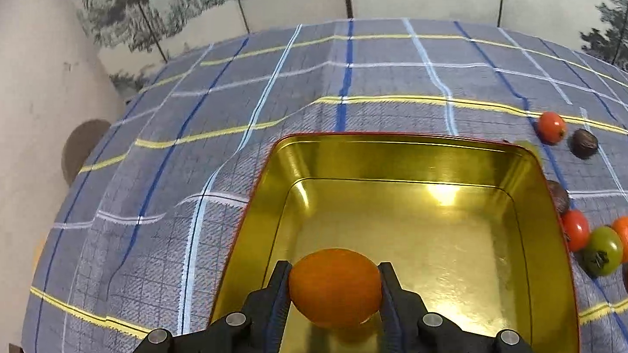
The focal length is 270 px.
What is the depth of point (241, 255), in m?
0.133
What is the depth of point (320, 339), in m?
0.139
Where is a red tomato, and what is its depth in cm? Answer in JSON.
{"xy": [551, 128], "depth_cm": 18.6}
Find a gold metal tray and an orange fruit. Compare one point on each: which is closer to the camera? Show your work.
Gold metal tray: pixel (462, 216), depth ≈ 17.1 cm
Orange fruit: pixel (335, 286), depth ≈ 9.4 cm
Compare the depths: 9.4 < 17.1
Closer: orange fruit
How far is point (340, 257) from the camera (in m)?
0.104
